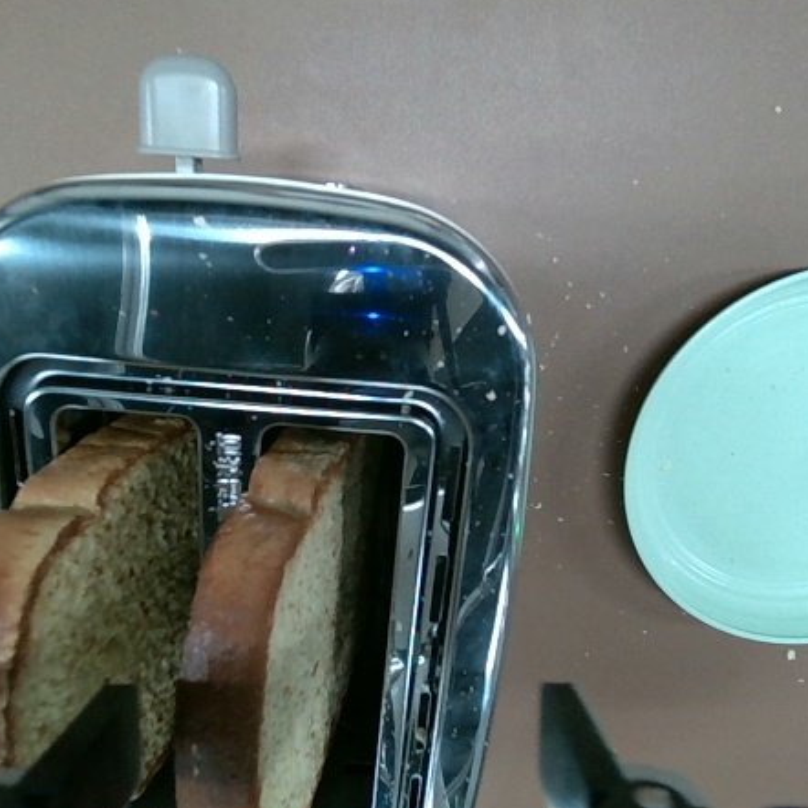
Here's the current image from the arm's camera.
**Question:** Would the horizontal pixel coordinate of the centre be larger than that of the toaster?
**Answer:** Yes.

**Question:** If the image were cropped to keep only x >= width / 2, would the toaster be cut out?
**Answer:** Yes.

